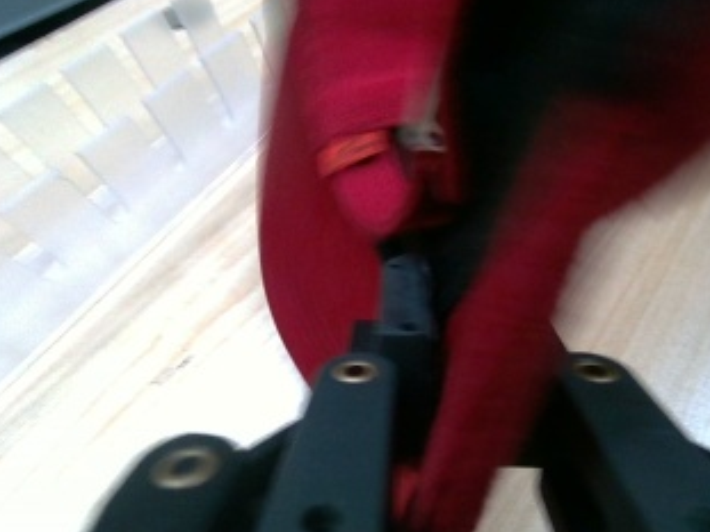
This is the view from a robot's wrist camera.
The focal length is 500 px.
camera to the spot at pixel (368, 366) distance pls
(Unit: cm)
That's 7.4 cm.

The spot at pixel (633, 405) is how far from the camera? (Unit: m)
The depth is 0.064 m.

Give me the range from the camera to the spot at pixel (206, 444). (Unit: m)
0.063 m.

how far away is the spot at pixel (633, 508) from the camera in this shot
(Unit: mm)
That's 49 mm.

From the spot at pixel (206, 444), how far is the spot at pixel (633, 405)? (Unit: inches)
Around 2.2 in.

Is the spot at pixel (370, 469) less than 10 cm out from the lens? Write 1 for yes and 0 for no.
1

